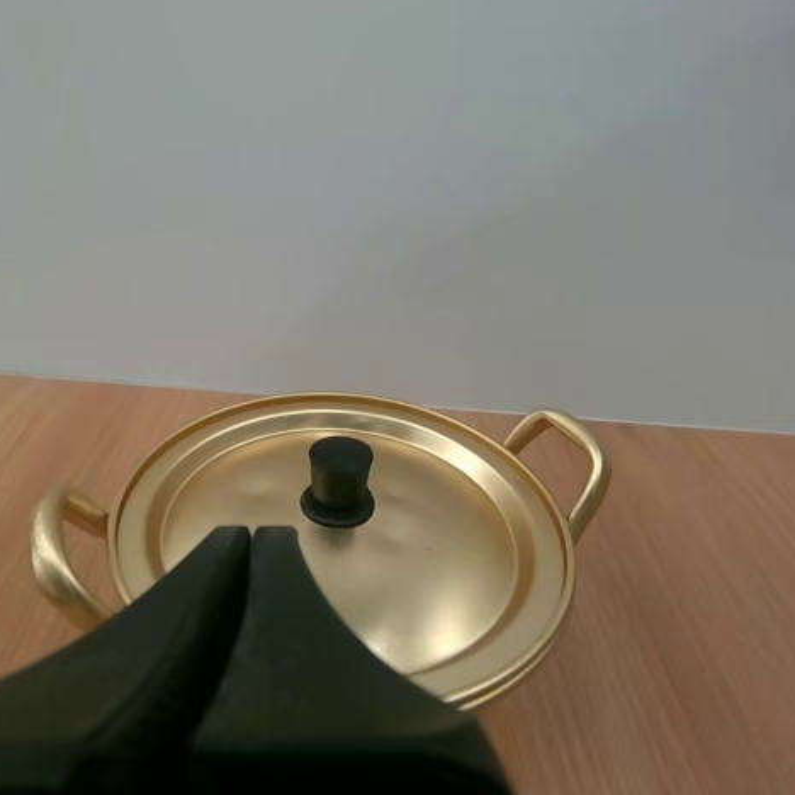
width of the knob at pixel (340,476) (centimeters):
1.9
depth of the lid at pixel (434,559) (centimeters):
20.8
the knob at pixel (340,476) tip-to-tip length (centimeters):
3.0
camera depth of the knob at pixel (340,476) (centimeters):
21.2
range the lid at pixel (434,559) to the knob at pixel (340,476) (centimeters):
3.9
